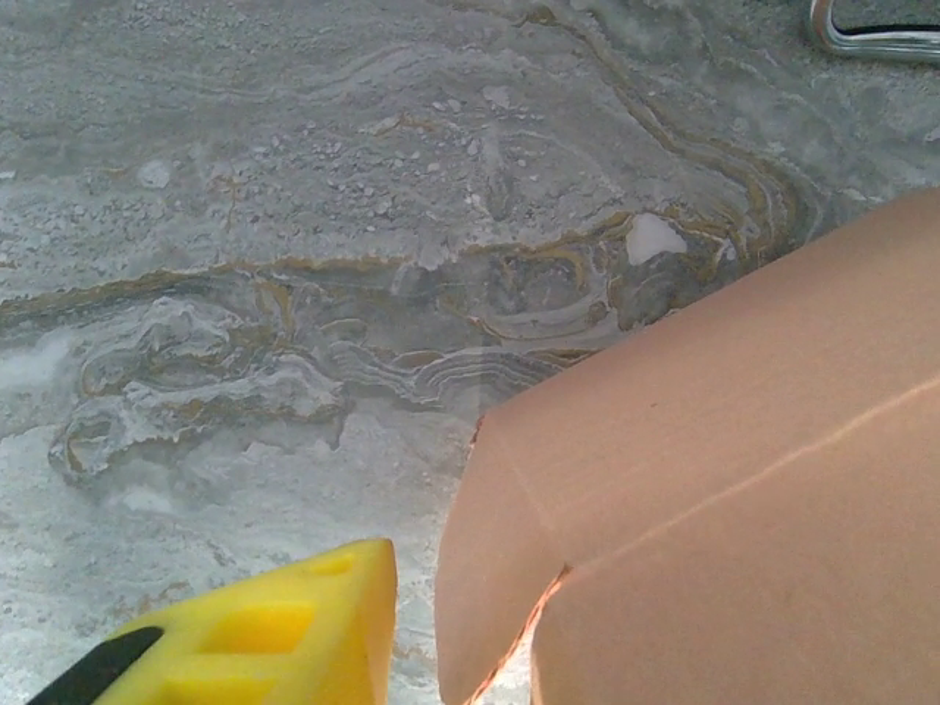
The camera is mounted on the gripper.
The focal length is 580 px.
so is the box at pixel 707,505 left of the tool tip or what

No

